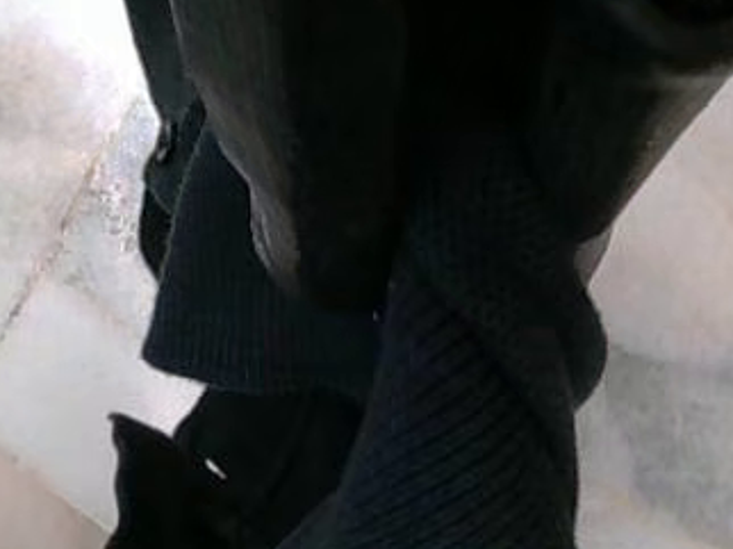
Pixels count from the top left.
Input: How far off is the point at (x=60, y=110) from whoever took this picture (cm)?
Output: Approximately 63.9 cm
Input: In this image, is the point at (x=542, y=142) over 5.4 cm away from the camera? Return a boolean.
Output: True
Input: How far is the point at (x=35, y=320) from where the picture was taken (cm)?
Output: Approximately 63.1 cm
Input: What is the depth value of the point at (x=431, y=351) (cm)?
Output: Approximately 6.8 cm
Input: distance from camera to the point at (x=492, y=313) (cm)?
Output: Approximately 6.7 cm
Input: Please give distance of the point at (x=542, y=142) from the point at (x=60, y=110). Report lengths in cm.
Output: Approximately 62.0 cm
